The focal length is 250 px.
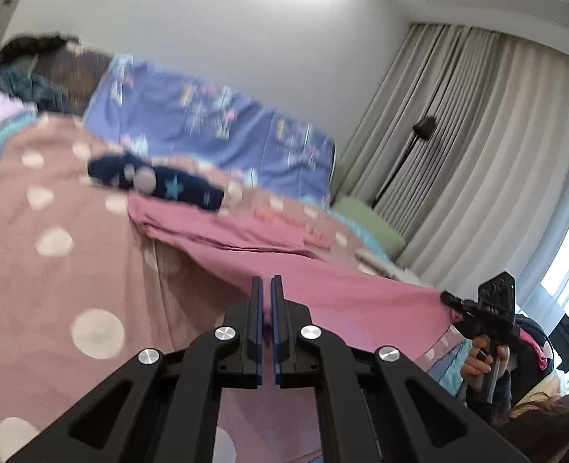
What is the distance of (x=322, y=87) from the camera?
61.15 inches

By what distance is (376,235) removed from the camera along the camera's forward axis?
1347 mm

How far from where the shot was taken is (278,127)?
54.83 inches

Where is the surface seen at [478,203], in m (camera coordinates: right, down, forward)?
(1.090, -0.137, 1.086)

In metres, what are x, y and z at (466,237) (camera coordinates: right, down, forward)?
(1.013, 0.047, 1.124)

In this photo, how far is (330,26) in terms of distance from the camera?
1.297m

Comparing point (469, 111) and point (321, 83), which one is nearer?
point (469, 111)

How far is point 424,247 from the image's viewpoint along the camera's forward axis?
134.3 cm

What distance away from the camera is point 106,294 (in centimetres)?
26.7

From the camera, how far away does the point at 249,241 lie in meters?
0.602

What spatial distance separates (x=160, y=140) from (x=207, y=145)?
245 millimetres

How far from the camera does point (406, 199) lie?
4.721 feet

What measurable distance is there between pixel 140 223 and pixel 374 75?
2.016 m

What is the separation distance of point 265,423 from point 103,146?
2.932ft

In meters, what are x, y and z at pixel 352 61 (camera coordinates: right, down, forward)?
(0.529, -1.255, 1.517)

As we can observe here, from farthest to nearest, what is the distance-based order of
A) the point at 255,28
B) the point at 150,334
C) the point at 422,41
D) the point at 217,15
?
1. the point at 422,41
2. the point at 255,28
3. the point at 217,15
4. the point at 150,334

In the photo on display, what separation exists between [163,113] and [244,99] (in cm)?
45.9

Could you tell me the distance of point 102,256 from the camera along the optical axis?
12.41 inches

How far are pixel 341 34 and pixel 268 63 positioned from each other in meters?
0.638

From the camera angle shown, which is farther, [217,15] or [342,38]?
[342,38]

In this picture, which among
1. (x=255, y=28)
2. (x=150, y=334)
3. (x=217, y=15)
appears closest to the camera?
(x=150, y=334)

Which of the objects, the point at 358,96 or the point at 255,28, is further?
the point at 358,96

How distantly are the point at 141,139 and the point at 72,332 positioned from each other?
103.5 centimetres
